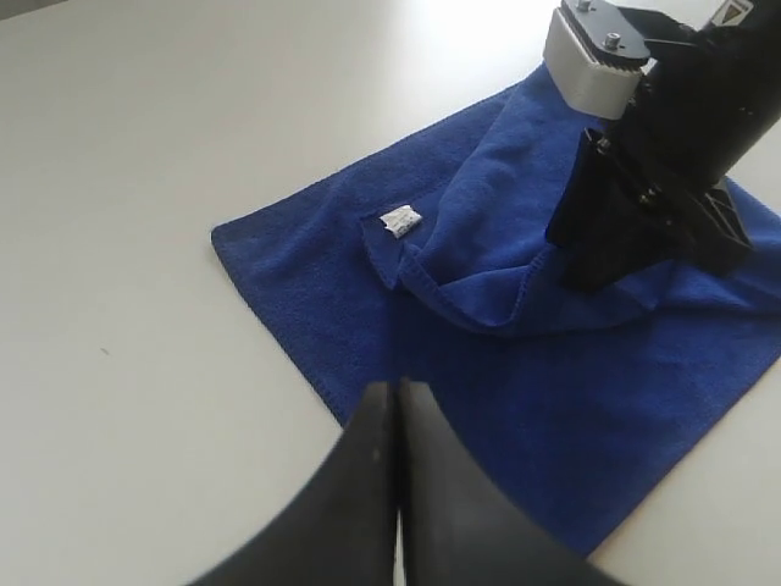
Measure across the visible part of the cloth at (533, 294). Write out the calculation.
True size ≈ 28.2 cm
Edge pixels: (385, 152), (691, 446)
Size in the image = √((691 - 385)² + (446 - 152)²) = 424 px
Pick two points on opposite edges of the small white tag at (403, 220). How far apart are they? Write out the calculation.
True size ≈ 2.5 cm
Edge pixels: (386, 229), (417, 214)
Size in the image = √((417 - 386)² + (229 - 214)²) = 34 px
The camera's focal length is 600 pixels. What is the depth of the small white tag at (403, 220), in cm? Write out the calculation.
Depth = focal length · true size / size in the image = 600 · 2.5 / 34 = 44.1 cm
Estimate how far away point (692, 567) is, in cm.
30.5
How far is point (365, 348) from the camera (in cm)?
36.3
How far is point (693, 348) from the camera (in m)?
0.380
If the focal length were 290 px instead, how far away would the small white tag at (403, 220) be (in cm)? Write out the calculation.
Depth = focal length · true size / size in the image = 290 · 2.5 / 34 = 21.3 cm
